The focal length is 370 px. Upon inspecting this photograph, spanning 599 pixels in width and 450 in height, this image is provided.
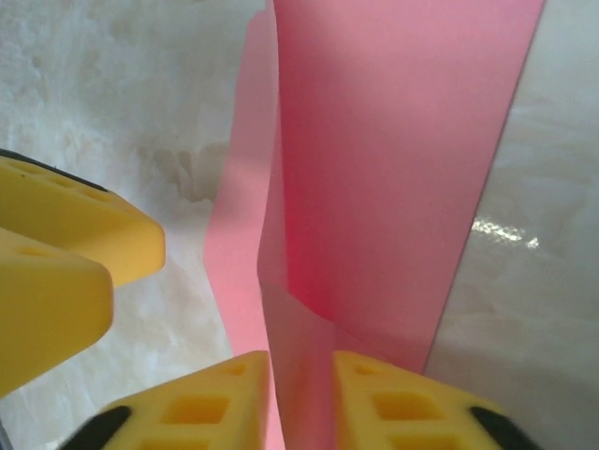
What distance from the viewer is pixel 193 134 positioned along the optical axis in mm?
158

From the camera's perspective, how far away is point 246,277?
0.137 metres

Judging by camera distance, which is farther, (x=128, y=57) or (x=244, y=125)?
(x=128, y=57)

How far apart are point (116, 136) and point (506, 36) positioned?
0.186 m

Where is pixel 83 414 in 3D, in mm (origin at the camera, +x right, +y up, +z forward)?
(-131, -113, 221)

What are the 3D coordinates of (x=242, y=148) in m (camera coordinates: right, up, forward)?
(-0.022, 0.030, 0.139)

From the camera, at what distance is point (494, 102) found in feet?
0.287

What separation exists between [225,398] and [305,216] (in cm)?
6.6

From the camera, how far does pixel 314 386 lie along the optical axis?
10.3 cm

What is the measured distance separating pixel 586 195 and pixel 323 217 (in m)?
0.067

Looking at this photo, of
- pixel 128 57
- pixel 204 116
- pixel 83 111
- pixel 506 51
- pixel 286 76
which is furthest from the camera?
pixel 83 111

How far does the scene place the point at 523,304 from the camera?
0.274 ft

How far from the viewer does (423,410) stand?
0.220 ft

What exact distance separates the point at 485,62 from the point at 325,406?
100mm

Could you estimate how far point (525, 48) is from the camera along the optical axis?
84 mm

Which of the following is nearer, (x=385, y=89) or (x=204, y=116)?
(x=385, y=89)

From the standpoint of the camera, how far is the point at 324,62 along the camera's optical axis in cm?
11.7
